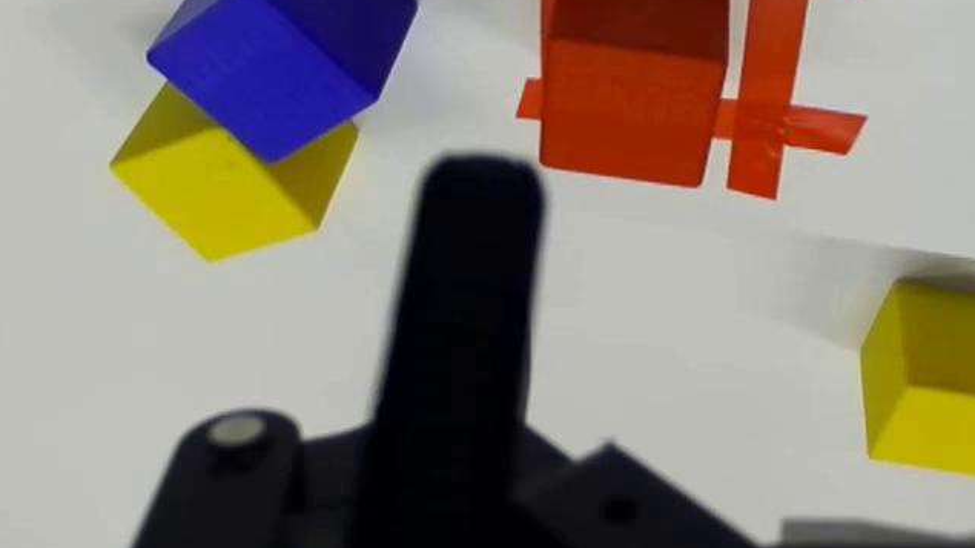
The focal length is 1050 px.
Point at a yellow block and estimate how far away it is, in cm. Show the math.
Pixel: (237, 203)
Opposite edges: (116, 156), (329, 202)
Size in pixels = √((329 − 116)² + (202 − 156)²) = 218 px
Physical size ≈ 6.6 cm
Depth = focal length × physical size ÷ size in pixels = 1050 × 6.6 ÷ 218 = 31.8 cm
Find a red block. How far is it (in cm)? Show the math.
Pixel: (633, 52)
Opposite edges: (547, 35), (726, 61)
Size in pixels = √((726 − 547)² + (61 − 35)²) = 181 px
Physical size ≈ 4.8 cm
Depth = focal length × physical size ÷ size in pixels = 1050 × 4.8 ÷ 181 = 27.8 cm
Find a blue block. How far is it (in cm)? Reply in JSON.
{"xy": [278, 42], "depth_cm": 29.2}
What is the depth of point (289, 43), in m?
0.292
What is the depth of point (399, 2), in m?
0.331
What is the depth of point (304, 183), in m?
0.343
